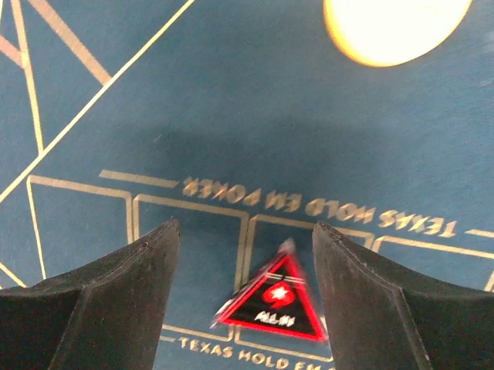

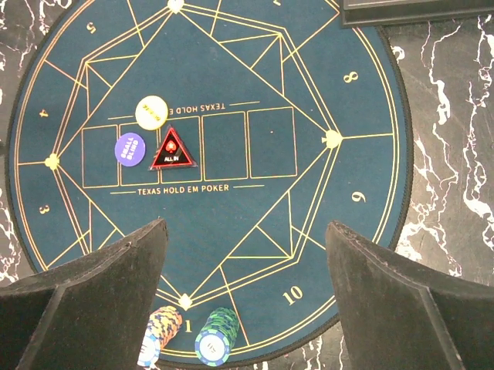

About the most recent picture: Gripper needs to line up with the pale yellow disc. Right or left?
left

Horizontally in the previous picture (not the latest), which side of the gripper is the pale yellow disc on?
right

